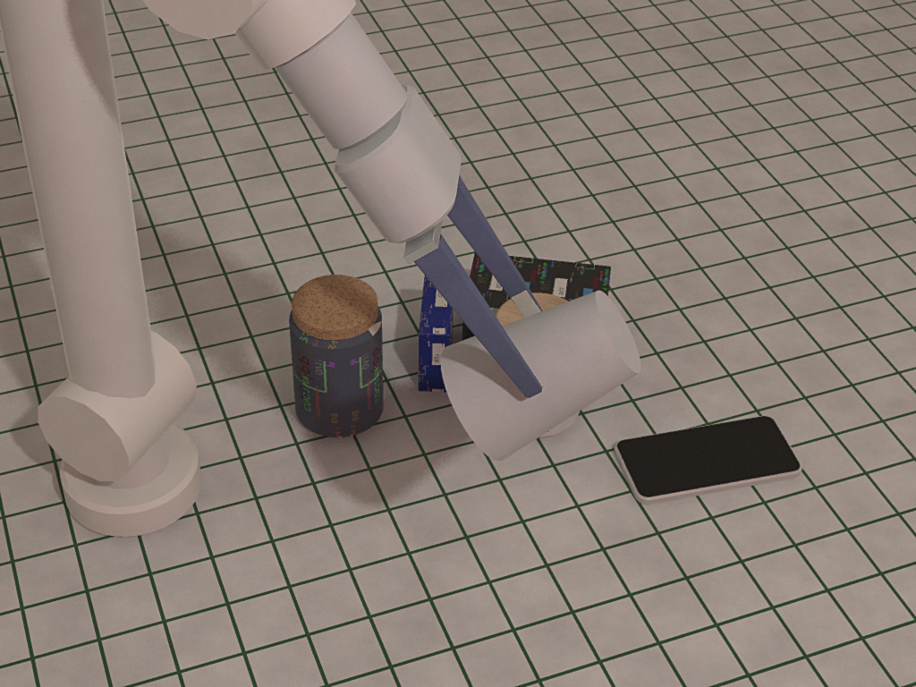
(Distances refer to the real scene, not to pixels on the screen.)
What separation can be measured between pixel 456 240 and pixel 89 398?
0.504 m

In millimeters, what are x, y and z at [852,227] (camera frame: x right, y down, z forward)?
(413, -121, 1545)

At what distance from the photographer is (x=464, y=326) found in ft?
4.415

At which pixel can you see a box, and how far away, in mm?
(433,337), 1299 mm

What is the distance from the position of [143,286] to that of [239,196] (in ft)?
1.545

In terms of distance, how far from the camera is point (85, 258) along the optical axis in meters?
1.040

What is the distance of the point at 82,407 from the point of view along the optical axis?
1121mm

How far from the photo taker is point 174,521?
47.81 inches

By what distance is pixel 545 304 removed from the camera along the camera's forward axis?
4.184 feet

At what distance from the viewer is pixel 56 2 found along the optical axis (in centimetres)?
91.0

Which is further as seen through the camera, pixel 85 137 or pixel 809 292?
pixel 809 292

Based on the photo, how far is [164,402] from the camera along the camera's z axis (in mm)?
1163

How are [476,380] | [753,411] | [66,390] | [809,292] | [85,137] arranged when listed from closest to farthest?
[476,380] → [85,137] → [66,390] → [753,411] → [809,292]

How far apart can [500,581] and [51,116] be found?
502 mm

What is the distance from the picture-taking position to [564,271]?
1.367 meters

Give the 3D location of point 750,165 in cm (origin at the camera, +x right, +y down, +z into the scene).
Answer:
(32.2, -19.6, 162.7)

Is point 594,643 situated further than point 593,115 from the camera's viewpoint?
No

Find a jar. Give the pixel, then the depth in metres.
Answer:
[336, 355], 1.225 metres

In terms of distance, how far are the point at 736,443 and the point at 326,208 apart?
51.5cm
